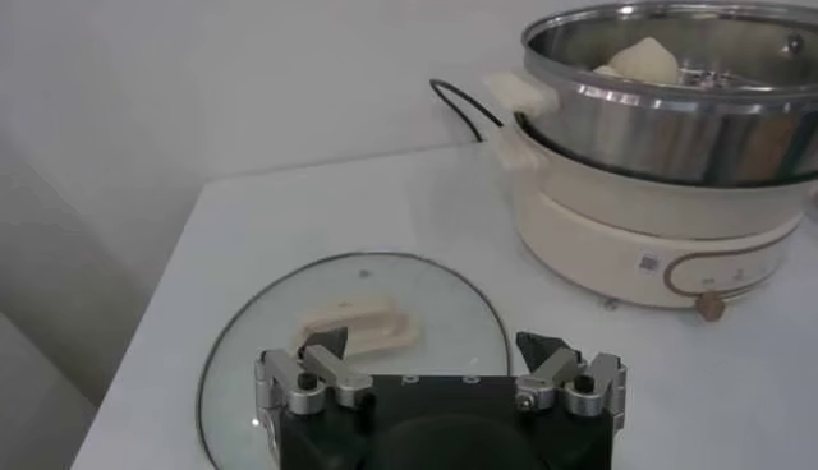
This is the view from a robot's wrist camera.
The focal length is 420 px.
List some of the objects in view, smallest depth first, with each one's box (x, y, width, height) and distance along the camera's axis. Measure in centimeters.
- metal steamer pot: [518, 1, 300, 187], 28.4 cm
- white electric cooker: [491, 126, 315, 195], 37.4 cm
- glass pot lid: [197, 253, 313, 217], 40.2 cm

